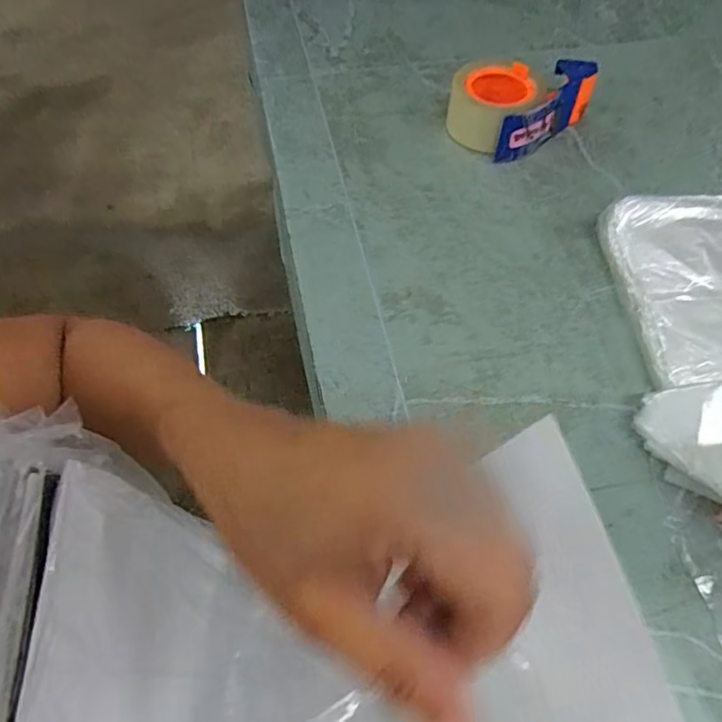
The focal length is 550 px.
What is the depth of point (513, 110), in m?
0.586
